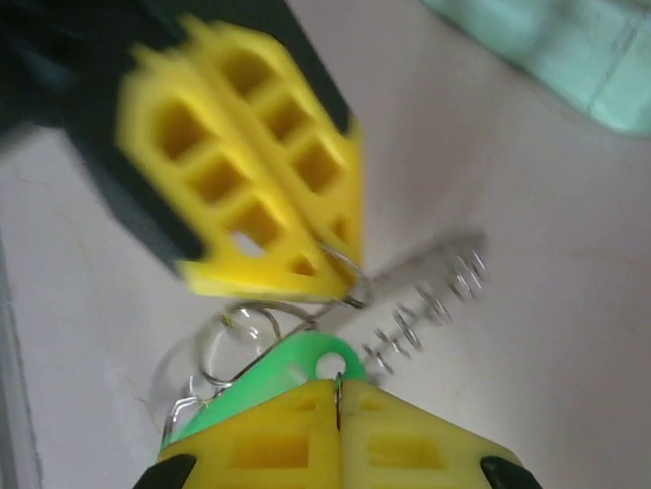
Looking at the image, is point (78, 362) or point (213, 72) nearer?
point (213, 72)

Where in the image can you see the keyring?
(429, 302)

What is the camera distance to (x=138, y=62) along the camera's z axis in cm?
8.3

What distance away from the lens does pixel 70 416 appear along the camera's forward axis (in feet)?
0.904

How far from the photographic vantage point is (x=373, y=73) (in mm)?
378

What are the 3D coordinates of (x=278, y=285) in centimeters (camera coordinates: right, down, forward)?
(-1.0, 0.8, 9.7)

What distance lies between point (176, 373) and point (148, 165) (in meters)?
0.227

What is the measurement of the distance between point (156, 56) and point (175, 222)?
3.1cm

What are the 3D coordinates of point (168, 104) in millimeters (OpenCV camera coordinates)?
(-29, -26, 85)

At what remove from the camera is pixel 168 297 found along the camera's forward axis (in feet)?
0.999

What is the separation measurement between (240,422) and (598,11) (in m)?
0.333

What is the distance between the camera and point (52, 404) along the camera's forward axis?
0.917 ft

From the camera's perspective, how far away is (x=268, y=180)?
3.71 inches

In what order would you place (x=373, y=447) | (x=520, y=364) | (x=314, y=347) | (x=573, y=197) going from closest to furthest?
1. (x=373, y=447)
2. (x=314, y=347)
3. (x=520, y=364)
4. (x=573, y=197)

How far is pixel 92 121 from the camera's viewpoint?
7.9 centimetres

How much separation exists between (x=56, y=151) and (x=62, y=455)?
0.226m

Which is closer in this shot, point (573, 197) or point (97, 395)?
point (97, 395)

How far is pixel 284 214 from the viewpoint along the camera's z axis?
0.096 m

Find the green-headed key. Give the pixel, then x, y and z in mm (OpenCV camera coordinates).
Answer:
(292, 370), at (-7, 26, 96)
